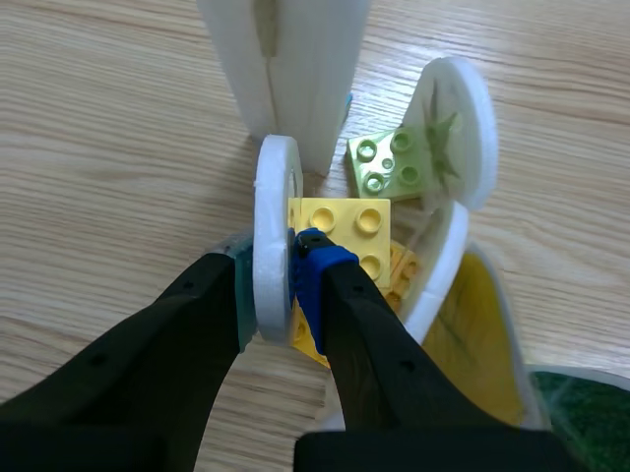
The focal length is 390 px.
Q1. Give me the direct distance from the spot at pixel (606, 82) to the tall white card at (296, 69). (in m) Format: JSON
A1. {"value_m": 0.198}

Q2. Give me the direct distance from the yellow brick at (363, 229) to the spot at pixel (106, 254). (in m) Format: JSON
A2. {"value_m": 0.136}

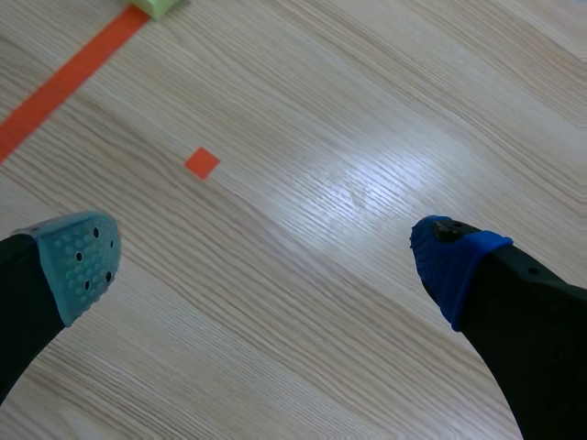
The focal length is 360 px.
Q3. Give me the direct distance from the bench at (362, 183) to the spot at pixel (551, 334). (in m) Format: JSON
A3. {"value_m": 0.233}

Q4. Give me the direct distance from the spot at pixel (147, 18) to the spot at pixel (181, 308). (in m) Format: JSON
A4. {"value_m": 0.232}

